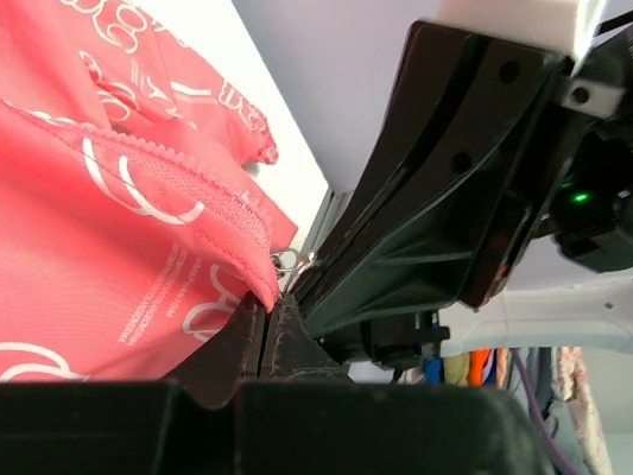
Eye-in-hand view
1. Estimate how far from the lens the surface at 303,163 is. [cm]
65.0 cm
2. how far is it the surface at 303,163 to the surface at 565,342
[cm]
38.1 cm
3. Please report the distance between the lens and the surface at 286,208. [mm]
578 mm
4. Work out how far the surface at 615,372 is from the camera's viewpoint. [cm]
96.8 cm
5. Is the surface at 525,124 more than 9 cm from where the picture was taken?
yes
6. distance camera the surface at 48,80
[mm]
239 mm
